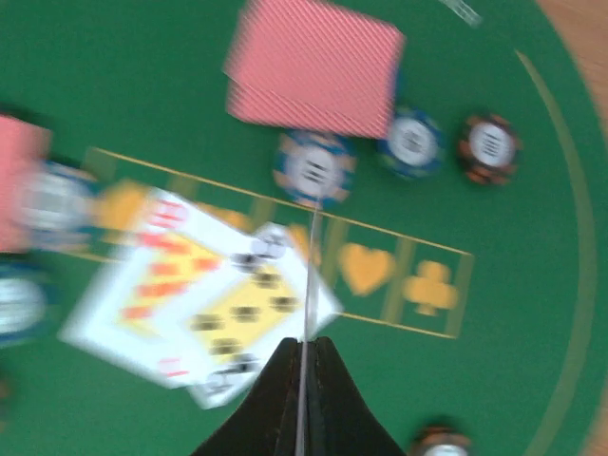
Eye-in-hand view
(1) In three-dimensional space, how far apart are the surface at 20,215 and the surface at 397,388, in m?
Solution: It's about 0.227 metres.
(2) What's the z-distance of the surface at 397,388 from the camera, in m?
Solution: 0.227 metres from the camera.
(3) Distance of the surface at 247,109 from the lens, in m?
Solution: It's roughly 0.214 metres from the lens.
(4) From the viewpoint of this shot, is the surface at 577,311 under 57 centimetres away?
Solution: yep
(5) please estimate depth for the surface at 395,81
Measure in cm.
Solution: Looks like 23.8 centimetres.
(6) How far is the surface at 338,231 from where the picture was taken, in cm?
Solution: Looks like 22.4 centimetres.
